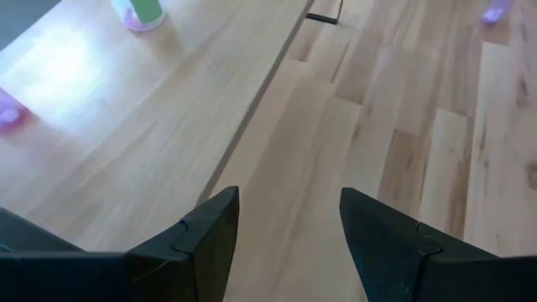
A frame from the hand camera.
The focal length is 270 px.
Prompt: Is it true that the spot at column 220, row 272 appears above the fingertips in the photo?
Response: no

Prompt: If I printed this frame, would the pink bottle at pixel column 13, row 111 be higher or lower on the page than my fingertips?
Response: higher

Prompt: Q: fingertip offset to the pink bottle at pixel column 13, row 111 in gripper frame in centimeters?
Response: 17.5 cm left, then 2.1 cm up, then 7.4 cm forward

